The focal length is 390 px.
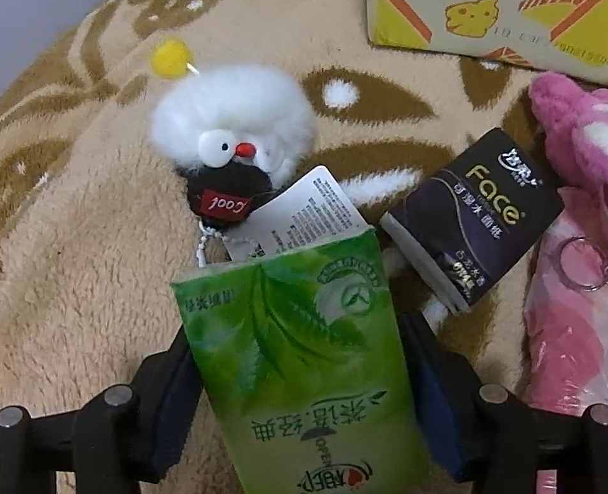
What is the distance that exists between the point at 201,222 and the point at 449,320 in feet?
0.337

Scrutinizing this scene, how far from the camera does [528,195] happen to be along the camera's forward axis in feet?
0.436

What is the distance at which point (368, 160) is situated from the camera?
6.36 inches

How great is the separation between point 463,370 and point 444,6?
6.48 inches

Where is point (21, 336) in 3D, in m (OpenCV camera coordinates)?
(-0.124, 0.042, 0.137)

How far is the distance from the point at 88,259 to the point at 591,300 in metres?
0.203

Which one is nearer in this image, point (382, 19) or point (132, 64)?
point (382, 19)

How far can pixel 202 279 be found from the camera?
9.1 centimetres

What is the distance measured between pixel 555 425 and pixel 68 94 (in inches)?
11.56

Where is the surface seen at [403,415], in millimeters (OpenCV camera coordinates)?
(24, 42, 88)

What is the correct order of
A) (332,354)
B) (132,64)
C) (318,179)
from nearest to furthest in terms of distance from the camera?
(332,354), (318,179), (132,64)

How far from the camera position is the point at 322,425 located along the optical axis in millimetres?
87

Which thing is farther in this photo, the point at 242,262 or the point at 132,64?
the point at 132,64

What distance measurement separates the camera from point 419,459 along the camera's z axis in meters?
0.089

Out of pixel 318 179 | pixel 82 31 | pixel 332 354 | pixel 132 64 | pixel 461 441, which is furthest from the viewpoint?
pixel 82 31

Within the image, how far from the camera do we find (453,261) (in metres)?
0.127

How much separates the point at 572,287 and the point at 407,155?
0.291 ft

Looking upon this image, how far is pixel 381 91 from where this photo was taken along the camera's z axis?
17.5 centimetres

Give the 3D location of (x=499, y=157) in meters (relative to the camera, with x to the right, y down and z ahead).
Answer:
(0.077, -0.034, 0.138)

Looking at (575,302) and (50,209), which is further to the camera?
(50,209)

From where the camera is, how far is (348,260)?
9.0 centimetres

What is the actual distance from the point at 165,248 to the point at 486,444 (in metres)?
0.134

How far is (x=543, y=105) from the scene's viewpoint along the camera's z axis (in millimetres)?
155
